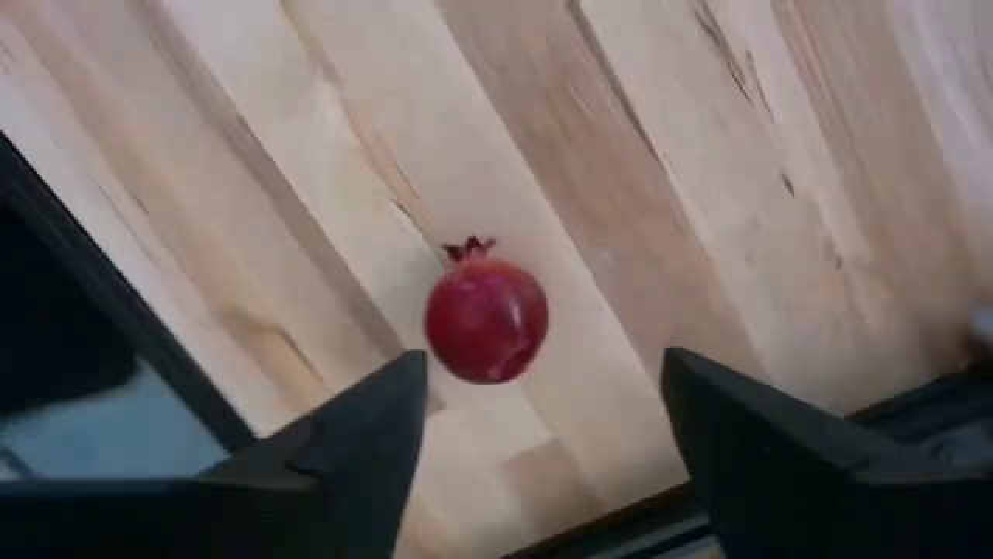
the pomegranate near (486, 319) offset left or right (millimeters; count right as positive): -18
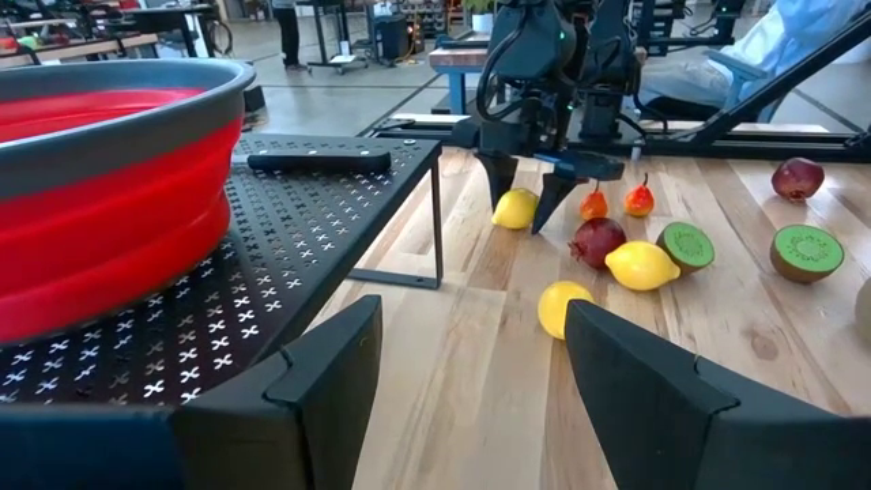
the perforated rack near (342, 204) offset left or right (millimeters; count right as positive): -68
